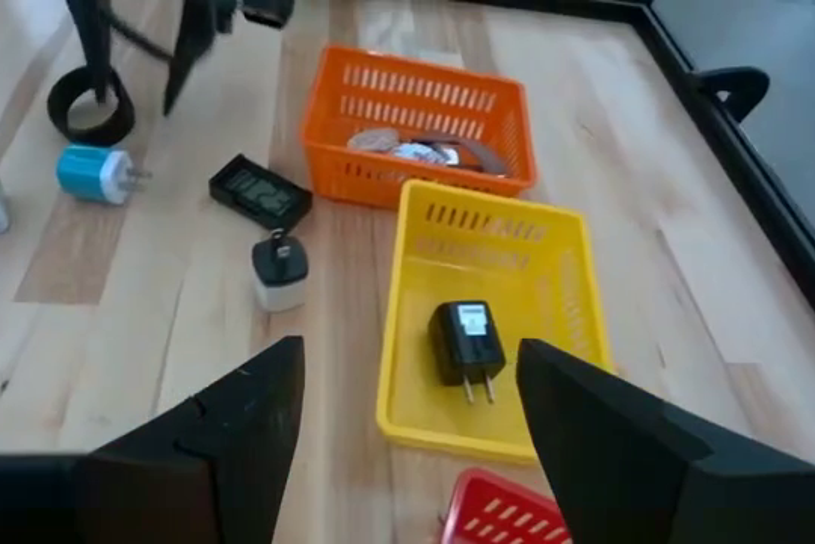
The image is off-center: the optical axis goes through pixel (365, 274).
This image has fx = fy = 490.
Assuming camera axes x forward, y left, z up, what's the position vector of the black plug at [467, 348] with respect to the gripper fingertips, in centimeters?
[15.1, -4.3, -2.1]

